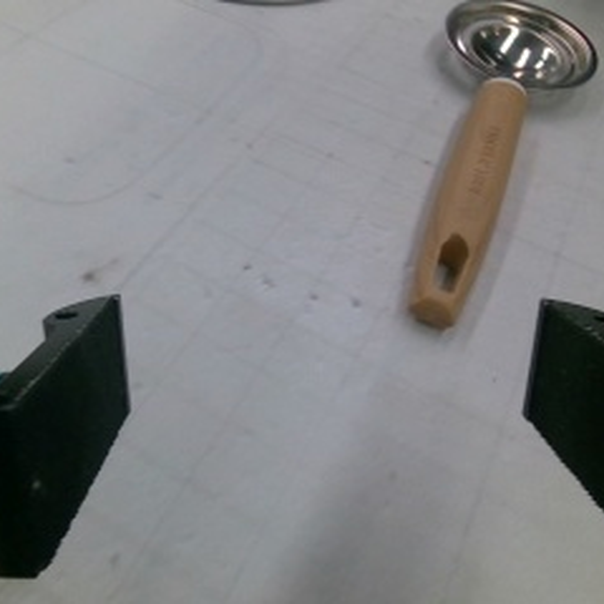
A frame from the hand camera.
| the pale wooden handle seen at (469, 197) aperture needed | 2.1 cm |
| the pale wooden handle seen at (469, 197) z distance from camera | 19.2 cm |
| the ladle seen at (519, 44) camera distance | 26.8 cm |
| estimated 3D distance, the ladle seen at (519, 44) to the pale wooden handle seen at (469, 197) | 12.9 cm |
